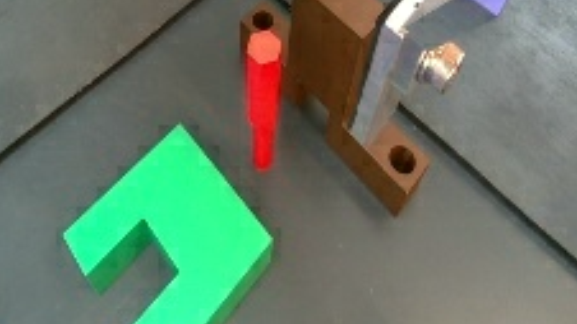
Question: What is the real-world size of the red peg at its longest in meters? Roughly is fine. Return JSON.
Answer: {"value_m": 0.10}

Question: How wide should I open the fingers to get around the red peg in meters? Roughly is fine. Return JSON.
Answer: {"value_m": 0.02}

